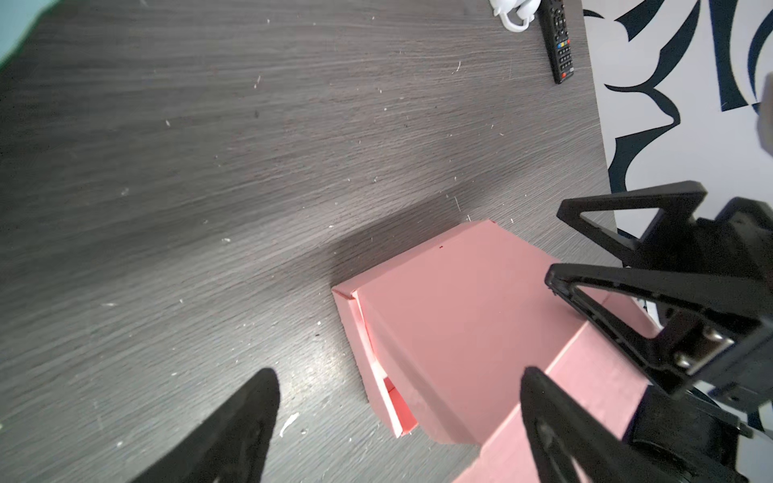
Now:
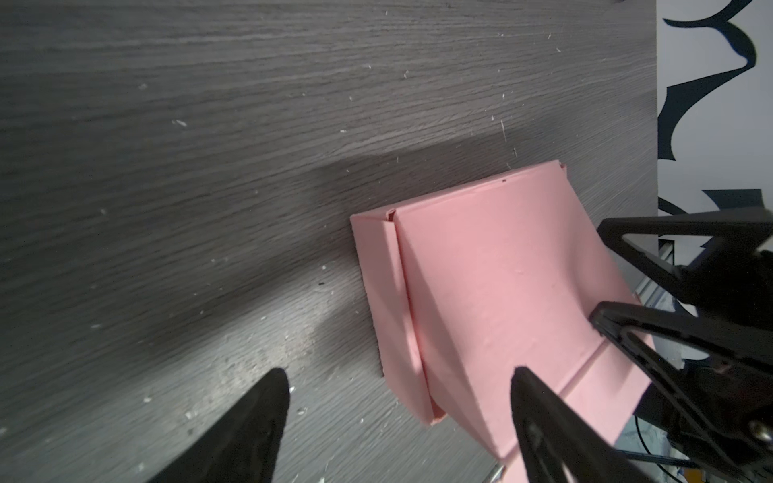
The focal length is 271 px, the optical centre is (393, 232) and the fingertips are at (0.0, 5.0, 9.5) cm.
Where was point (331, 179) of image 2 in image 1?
[323, 260]
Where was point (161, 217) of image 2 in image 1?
[214, 300]
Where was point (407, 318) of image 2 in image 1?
[374, 360]
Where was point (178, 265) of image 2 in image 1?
[223, 330]
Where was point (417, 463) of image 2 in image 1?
[398, 476]
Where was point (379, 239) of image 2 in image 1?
[347, 309]
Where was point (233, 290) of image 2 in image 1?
[257, 344]
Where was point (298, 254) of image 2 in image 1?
[301, 315]
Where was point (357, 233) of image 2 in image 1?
[336, 301]
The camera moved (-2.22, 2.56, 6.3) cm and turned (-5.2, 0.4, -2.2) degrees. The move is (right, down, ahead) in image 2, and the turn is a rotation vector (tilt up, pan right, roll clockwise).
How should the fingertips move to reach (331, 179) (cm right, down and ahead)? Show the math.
Same point in image 1: (323, 260)
Lens distortion: small, but non-square pixels can throw off triangulation
Depth ≈ 14.3 cm
Right of the camera ≈ -3.3 cm
Down from the camera ≈ -2.6 cm
Offset = (right, down, depth) - fingertips = (-3.3, -2.6, 14.3) - (0.0, 5.0, 9.5) = (-3.3, -7.6, 4.8) cm
Is that point where the fingertips would close? no
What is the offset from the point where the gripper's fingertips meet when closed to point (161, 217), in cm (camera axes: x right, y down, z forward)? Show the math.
Same point in image 1: (214, 300)
Lens distortion: small
Without the rotation = (214, 300) rotated by (5.2, -0.4, 2.2) degrees = (212, 268)
Parallax in x = 212 - 161 = 51 px
Pixels from centre = 212 - 393 = -181 px
Depth = (focal length · move right - pixels from centre · move ahead) / parallax = (271 · (-2.22) - (-181) · 6.3) / 51 = (-601.62 - (-1140.3)) / 51 = 538.68 / 51 = 10.6 cm
Right of the camera = (x - centre x) · depth / focal length = (161 - 393) · 10.6 / 271 = -9.1 cm
Down from the camera = (y - centre y) · depth / focal length = (217 - 232) · 10.6 / 271 = -0.6 cm
Offset = (right, down, depth) - fingertips = (-9.1, -0.6, 10.6) - (0.0, 5.0, 9.5) = (-9.1, -5.6, 1.1) cm
Is that point where the fingertips would close? no
